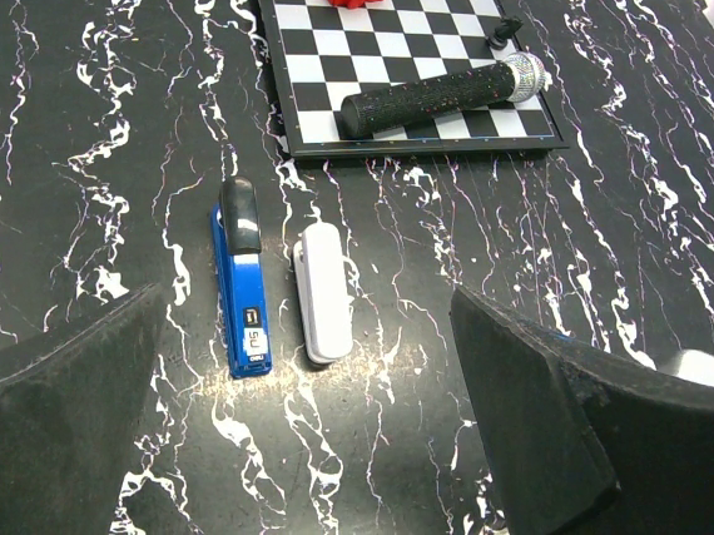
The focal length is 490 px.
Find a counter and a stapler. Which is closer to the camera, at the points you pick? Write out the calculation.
Counter: at (73, 122), depth ≈ 43.5 cm
Stapler: at (244, 297), depth ≈ 36.0 cm
Comparison: 36.0 < 43.5
Closer to the camera: stapler
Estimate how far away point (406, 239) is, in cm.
46.2
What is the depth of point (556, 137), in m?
0.536
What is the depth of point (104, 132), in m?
0.438
